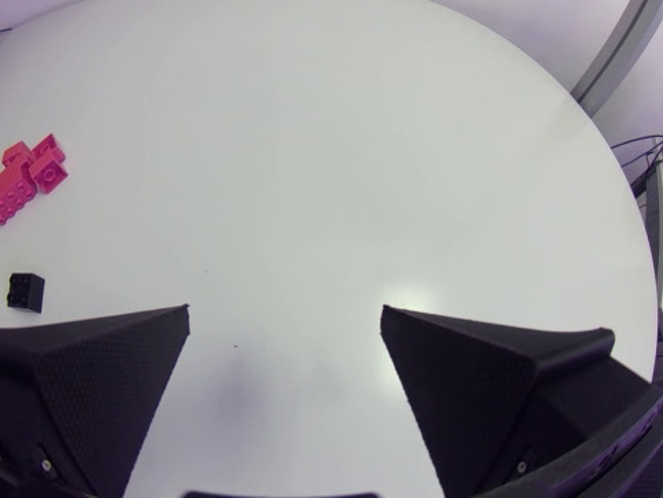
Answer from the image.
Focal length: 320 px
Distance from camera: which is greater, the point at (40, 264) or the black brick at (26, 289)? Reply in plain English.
Between the point at (40, 264) and the black brick at (26, 289), the greater distance from the camera belongs to the point at (40, 264).
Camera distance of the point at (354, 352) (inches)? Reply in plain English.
In camera coordinates, the point at (354, 352) has a depth of 8.4 in.
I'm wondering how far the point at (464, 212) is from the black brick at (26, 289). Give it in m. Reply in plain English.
The distance of the black brick at (26, 289) from the point at (464, 212) is about 0.390 m.
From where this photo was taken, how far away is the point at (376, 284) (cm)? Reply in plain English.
Relative to the camera, the point at (376, 284) sits at a depth of 23.5 cm.
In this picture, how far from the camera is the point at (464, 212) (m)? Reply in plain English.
Along the camera's viewing axis, the point at (464, 212) is 0.274 m out.
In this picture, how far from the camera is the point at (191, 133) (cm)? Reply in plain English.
The camera is separated from the point at (191, 133) by 26.2 cm.
